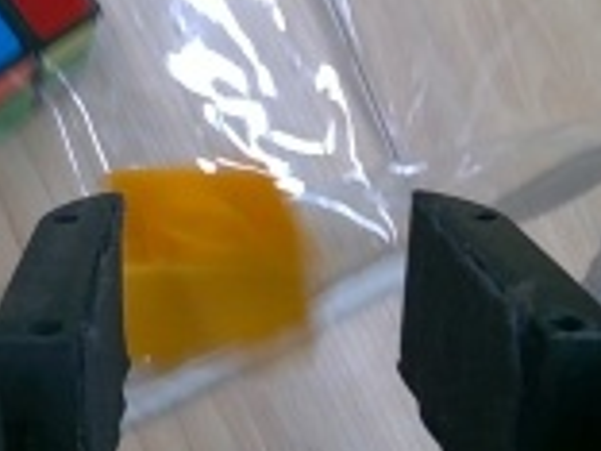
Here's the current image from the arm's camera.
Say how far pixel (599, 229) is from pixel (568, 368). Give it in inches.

Roughly 9.7 inches

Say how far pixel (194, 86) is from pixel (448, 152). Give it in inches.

Roughly 3.5 inches

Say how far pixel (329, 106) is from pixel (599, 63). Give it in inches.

Roughly 4.3 inches

